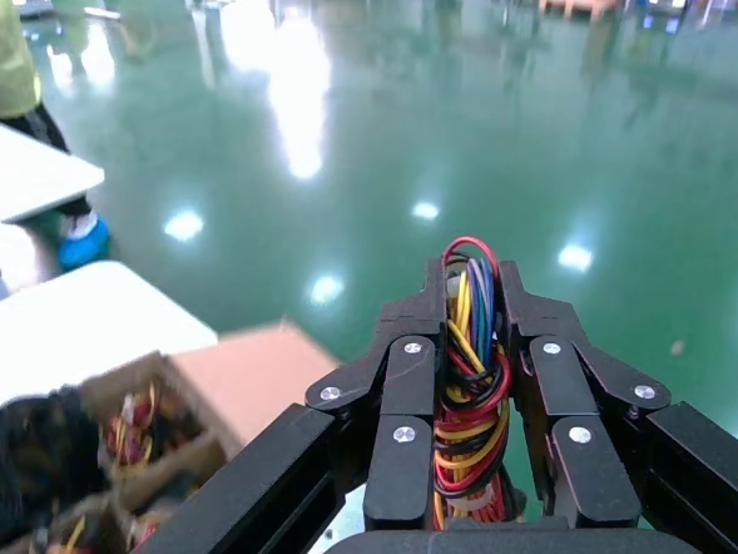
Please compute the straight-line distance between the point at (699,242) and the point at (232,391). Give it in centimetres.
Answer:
234.8 cm
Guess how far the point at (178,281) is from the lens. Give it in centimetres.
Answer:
207.7 cm
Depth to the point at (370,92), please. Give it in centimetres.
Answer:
370.1 cm
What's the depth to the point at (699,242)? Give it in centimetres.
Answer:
222.5 cm
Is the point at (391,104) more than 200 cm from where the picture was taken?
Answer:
Yes
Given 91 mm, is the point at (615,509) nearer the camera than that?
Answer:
Yes
